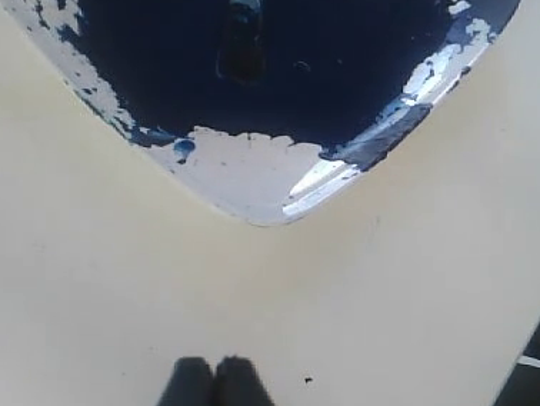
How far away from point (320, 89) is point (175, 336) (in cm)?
14.0

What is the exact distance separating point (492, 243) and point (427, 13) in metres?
0.12

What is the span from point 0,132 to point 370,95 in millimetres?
177

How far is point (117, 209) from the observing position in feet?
1.01

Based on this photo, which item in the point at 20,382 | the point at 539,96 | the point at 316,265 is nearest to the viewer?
the point at 20,382

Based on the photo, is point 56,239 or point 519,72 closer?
point 56,239

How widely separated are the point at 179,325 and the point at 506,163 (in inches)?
7.44

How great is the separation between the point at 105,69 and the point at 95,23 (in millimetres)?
25

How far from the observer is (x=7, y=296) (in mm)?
281

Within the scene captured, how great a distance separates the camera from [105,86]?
31.2 cm

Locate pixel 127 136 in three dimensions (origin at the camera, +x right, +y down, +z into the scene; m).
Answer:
(-0.062, -0.029, 0.301)

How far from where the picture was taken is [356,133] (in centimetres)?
34.3

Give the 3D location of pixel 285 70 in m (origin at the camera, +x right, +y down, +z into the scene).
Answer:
(0.007, -0.064, 0.346)

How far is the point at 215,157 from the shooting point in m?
0.32

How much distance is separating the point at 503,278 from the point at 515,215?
34mm

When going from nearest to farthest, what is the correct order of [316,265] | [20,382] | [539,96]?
[20,382] → [316,265] → [539,96]

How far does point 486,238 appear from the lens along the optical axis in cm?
35.4

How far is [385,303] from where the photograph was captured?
12.88 inches

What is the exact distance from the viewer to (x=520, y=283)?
35.1cm

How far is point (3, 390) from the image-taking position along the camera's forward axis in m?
0.27

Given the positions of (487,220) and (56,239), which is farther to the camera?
(487,220)

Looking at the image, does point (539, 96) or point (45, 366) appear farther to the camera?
point (539, 96)

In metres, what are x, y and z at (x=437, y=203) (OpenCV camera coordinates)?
(0.081, 0.001, 0.353)
